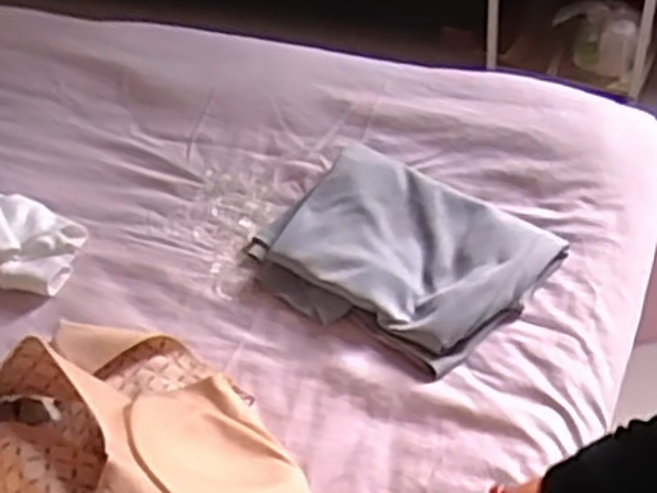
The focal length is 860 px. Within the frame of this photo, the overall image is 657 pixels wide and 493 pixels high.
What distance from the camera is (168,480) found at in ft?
1.934

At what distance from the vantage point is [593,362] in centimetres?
73.6

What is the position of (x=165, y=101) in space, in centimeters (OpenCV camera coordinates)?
(-19.3, -17.1, 103.8)

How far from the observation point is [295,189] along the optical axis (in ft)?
3.020

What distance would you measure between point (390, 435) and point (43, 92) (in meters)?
0.648

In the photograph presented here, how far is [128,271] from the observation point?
862mm

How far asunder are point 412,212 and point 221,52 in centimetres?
38.3

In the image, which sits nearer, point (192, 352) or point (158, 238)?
point (192, 352)

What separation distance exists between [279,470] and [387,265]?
227 millimetres

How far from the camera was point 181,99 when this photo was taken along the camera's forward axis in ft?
3.393

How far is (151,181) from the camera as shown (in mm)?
950

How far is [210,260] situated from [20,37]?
1.660ft

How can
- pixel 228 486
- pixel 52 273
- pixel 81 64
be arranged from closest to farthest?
pixel 228 486, pixel 52 273, pixel 81 64

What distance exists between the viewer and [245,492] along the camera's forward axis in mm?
617

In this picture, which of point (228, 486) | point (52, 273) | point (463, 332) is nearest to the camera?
point (228, 486)

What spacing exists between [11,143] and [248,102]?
11.16 inches

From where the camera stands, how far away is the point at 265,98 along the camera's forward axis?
0.996 m

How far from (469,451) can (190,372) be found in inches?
9.99

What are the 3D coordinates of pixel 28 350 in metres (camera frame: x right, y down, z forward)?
(-0.228, 0.080, 0.659)

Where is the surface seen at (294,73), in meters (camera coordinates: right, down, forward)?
(-0.040, -0.207, 1.050)

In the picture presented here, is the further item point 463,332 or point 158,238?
point 158,238

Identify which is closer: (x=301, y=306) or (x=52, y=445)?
(x=52, y=445)

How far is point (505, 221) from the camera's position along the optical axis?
833 millimetres
